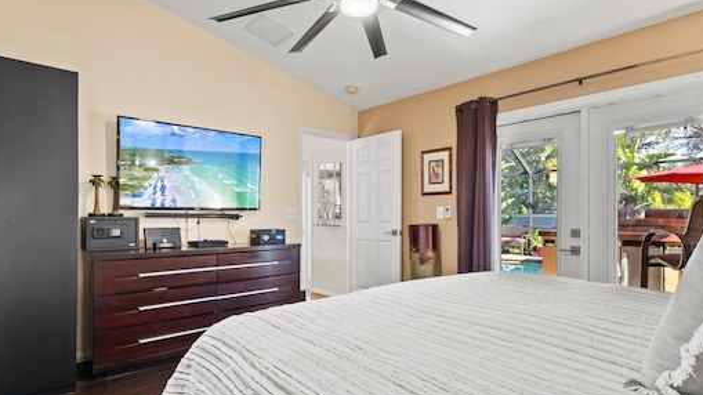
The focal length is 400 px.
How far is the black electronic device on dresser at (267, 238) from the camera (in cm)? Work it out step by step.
Endpoints: (249, 237), (285, 236)
True span ~ 34.5 cm
Apparent span = sqrt((285 - 249)**2 + (237 - 236)**2) = 36 px
Depth = focal length * true span / apparent span = 400 * 34.5 / 36 = 383.3 cm
